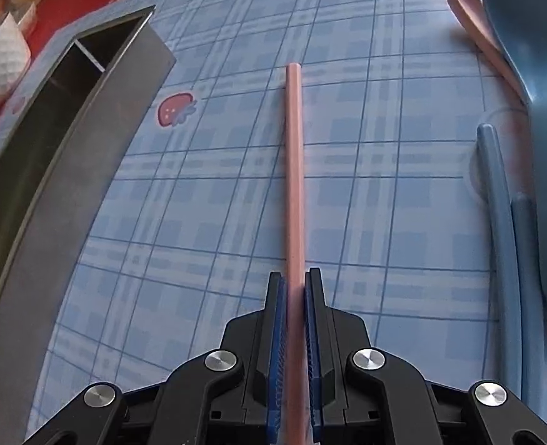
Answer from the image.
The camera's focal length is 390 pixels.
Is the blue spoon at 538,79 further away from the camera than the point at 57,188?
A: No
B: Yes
A
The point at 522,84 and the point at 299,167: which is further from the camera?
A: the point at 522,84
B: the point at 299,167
B
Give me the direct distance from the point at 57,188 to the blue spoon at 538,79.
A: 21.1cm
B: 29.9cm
A
